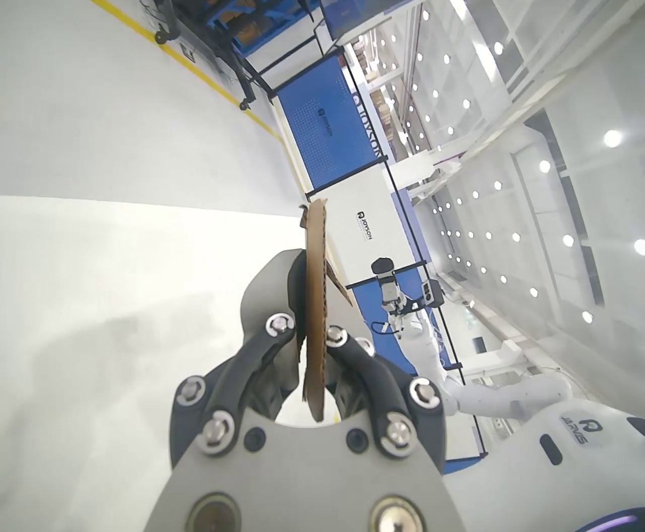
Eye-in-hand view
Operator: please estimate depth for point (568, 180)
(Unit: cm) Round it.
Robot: 355 cm
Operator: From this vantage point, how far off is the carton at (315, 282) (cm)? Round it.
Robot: 11 cm
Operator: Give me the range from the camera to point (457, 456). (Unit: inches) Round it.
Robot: 128 in
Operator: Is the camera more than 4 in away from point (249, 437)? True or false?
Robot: False
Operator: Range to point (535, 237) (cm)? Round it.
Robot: 458 cm
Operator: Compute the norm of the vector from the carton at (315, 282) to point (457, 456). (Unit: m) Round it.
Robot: 4.63 m
